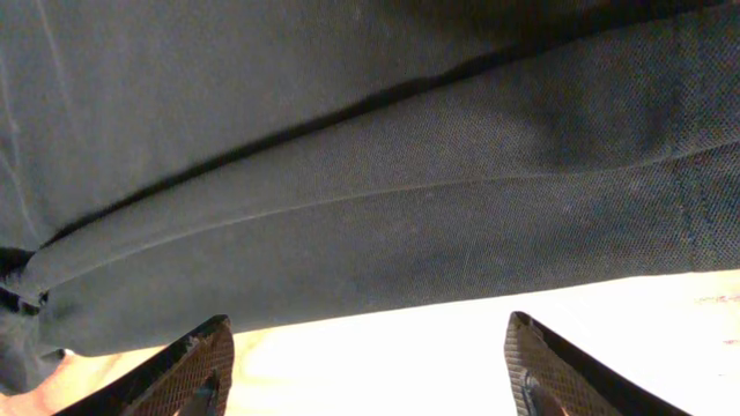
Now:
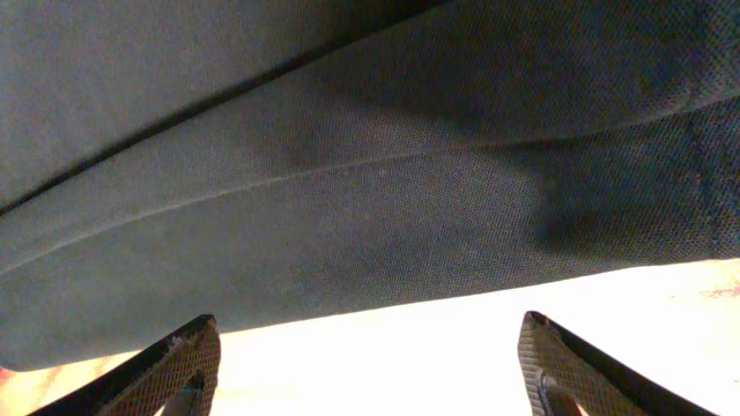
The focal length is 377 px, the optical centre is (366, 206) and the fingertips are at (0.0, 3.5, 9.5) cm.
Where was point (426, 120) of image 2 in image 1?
[466, 158]
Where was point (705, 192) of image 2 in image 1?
[686, 219]
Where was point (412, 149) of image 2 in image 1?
[455, 179]
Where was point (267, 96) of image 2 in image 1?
[338, 131]
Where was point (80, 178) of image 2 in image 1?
[168, 191]
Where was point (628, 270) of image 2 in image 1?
[628, 279]
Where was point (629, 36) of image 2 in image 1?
[627, 102]
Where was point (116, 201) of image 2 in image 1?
[199, 212]
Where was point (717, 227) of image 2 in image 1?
[695, 246]
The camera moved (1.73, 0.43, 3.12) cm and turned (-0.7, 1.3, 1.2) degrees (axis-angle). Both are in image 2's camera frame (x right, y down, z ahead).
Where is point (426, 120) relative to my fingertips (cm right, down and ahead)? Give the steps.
Match in image 1: (466, 158)
Lens distortion: small
With the camera's turn undone = (466, 158) rotated by (0.7, -1.3, -1.2) degrees = (456, 152)
Shift in y = 152 − 120 = 32 px
Pixels from centre = 152 − 206 = -54 px
Depth = (focal length × move down − pixels from centre × move ahead) / shift = (377 × 0.43 − (-54) × 3.12) / 32 = (162.11 − (-168.48)) / 32 = 330.59 / 32 = 10.3 cm
Right of the camera = (x − centre x) × depth / focal length = (426 − 366) × 10.3 / 377 = 1.6 cm
Down from the camera = (y − centre y) × depth / focal length = (120 − 206) × 10.3 / 377 = -2.3 cm
From the fingertips = (right, down, depth) − fingertips = (1.6, -2.3, 10.3) − (0.0, 3.5, 9.5) = (1.6, -5.8, 0.8) cm
Between the fingers? no
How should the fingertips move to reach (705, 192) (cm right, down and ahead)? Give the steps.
Match in image 1: (686, 219)
Lens distortion: small
With the camera's turn undone = (686, 219) rotated by (0.7, -1.3, -1.2) degrees = (672, 208)
Shift in x = 672 − 705 = -33 px
Pixels from centre = 672 − 366 = 306 px
Depth = (focal length × move right − pixels from centre × move ahead) / shift = (377 × 1.73 − 306 × 3.12) / (-33) = (652.21 − 954.72) / (-33) = -302.51 / (-33) = 9.2 cm
Right of the camera ≈ 8.4 cm
Down from the camera ≈ -0.3 cm
From the fingertips = (right, down, depth) − fingertips = (8.4, -0.3, 9.2) − (0.0, 3.5, 9.5) = (8.4, -3.8, -0.3) cm
Between the fingers? no
